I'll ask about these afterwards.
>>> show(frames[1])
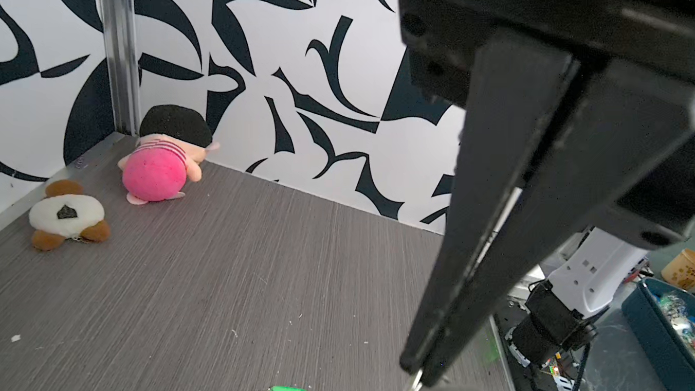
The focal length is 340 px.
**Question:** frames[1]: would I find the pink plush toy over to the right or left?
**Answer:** left

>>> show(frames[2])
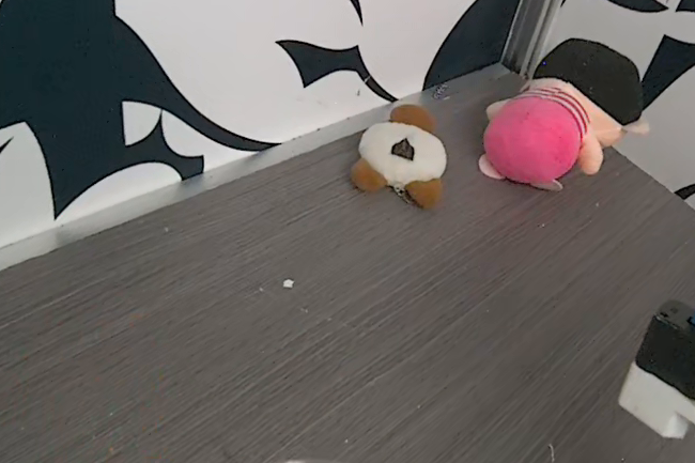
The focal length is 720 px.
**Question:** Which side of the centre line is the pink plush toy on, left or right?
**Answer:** right

